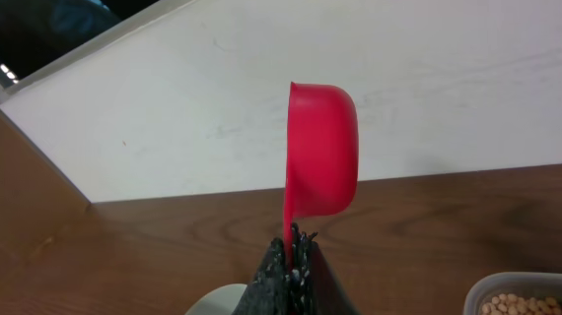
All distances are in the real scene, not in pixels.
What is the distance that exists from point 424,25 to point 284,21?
0.176 m

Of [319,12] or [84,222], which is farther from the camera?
[84,222]

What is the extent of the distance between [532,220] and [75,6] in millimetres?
896

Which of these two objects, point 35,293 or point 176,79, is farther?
point 35,293

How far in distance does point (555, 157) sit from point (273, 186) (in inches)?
17.31

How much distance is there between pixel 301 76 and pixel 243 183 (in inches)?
11.06

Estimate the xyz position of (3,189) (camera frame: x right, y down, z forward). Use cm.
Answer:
(-71.2, 8.2, 82.1)

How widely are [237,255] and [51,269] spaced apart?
0.523 metres

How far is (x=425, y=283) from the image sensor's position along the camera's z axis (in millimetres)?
360

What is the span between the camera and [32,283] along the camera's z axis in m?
0.733

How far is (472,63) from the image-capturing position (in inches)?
14.94

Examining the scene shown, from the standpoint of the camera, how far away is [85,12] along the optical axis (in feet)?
2.245

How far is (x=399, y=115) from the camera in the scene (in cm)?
45.3

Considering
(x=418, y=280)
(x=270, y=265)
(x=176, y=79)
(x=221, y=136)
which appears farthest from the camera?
(x=221, y=136)

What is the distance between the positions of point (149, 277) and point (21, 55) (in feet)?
2.196

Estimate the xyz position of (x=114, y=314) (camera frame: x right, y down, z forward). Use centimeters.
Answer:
(-27.6, 26.2, 53.1)

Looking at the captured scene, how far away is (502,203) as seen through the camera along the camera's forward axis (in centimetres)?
40.1

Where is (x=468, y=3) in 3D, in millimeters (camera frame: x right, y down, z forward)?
(206, -170, 345)

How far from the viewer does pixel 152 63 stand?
1.817ft

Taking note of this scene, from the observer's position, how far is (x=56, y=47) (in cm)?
75.3

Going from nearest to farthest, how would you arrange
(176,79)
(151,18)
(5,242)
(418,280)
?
1. (418,280)
2. (151,18)
3. (176,79)
4. (5,242)

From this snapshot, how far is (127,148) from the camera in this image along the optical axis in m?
0.733

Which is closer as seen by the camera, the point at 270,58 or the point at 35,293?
the point at 270,58
